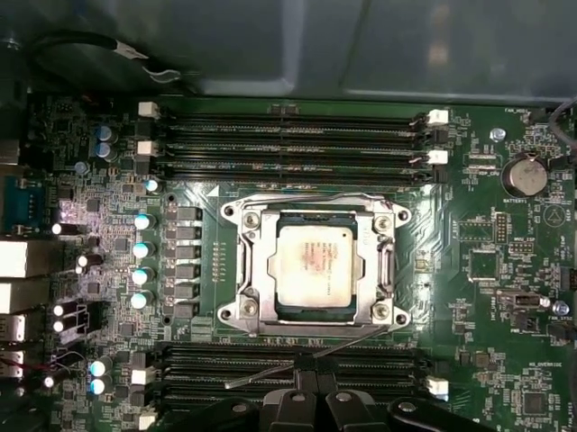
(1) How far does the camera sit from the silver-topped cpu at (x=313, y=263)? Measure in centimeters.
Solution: 18.5 cm
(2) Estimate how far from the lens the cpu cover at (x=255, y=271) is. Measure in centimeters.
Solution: 18.8 cm
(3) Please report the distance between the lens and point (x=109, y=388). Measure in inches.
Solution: 7.4 in
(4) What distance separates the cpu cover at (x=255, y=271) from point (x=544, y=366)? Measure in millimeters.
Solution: 165 mm
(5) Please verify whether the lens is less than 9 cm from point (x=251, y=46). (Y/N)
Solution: N
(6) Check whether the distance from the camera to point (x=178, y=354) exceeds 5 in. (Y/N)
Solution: Y
